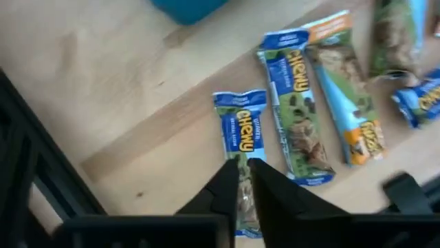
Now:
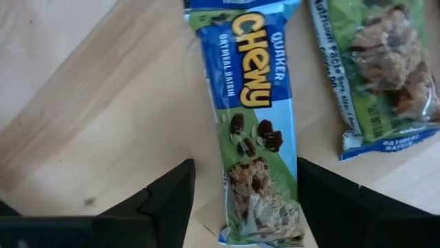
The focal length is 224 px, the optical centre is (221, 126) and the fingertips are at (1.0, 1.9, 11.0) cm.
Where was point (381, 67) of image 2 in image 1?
[301, 142]
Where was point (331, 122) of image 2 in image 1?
[282, 164]
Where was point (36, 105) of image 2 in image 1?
[127, 136]
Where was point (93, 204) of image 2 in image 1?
[142, 196]
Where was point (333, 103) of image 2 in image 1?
[282, 155]
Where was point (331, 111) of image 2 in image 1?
[282, 159]
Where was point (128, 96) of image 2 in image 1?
[179, 137]
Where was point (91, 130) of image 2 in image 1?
[153, 153]
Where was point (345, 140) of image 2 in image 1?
[288, 175]
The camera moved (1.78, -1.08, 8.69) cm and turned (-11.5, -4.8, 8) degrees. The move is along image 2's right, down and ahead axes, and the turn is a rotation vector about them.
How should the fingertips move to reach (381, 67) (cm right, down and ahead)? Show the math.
Match in image 1: (301, 142)
Lens distortion: small
With the camera's turn undone = (301, 142) rotated by (11.5, 4.8, -8) degrees = (322, 83)
Shift in x = 322 − 381 = -59 px
Pixels from centre = 322 − 221 = 101 px
Depth = (focal length × move right − pixels from centre × move ahead) ÷ shift = (224 × 1.78 − 101 × 8.69) ÷ (-59) = (398.72 − 877.69) ÷ (-59) = -478.97 ÷ (-59) = 8.1 cm
Right of the camera = (x − centre x) × depth ÷ focal length = (381 − 221) × 8.1 ÷ 224 = 5.8 cm
Down from the camera = (y − centre y) × depth ÷ focal length = (67 − 126) × 8.1 ÷ 224 = -2.1 cm
From the fingertips = (right, down, depth) − fingertips = (5.8, -2.1, 8.1) − (1.0, 1.9, 11.0) = (4.8, -4.0, -2.9) cm
Between the fingers? no
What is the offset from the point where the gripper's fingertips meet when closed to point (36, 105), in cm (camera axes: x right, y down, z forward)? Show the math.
Match in image 1: (127, 136)
Lens distortion: small
With the camera's turn undone = (127, 136) rotated by (11.5, 4.8, -8) degrees = (147, 103)
Shift in x = 147 − 36 = 111 px
Pixels from centre = 147 − 221 = -74 px
Depth = (focal length × move right − pixels from centre × move ahead) ÷ shift = (224 × 1.78 − (-74) × 8.69) ÷ 111 = (398.72 − (-643.06)) ÷ 111 = 1041.78 ÷ 111 = 9.4 cm
Right of the camera ≈ -7.9 cm
Down from the camera ≈ -0.9 cm
From the fingertips = (right, down, depth) − fingertips = (-7.9, -0.9, 9.4) − (1.0, 1.9, 11.0) = (-8.9, -2.8, -1.6) cm
Between the fingers? no
